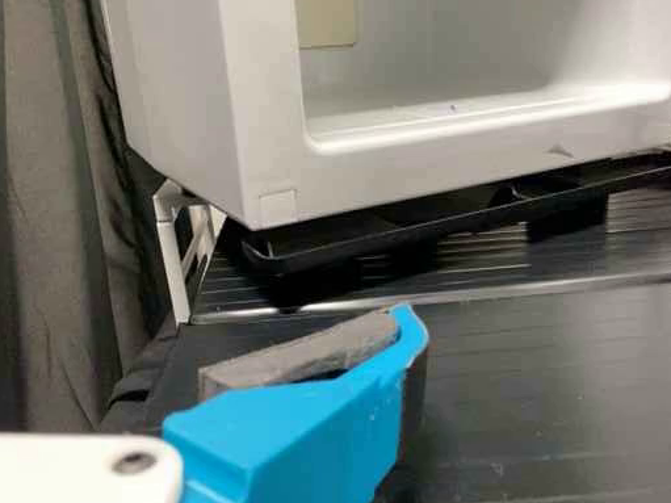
The spot at (592, 212) has a depth from the camera of 38.7 cm.
The real-world distance between the spot at (431, 195) and the spot at (339, 185) is approximately 6.8 cm.
The spot at (431, 195) is at a depth of 32.8 cm.
The actual distance between the spot at (251, 5) and the spot at (592, 212) is close to 26.1 cm.
The image puts the spot at (339, 185) at a depth of 28.3 cm.
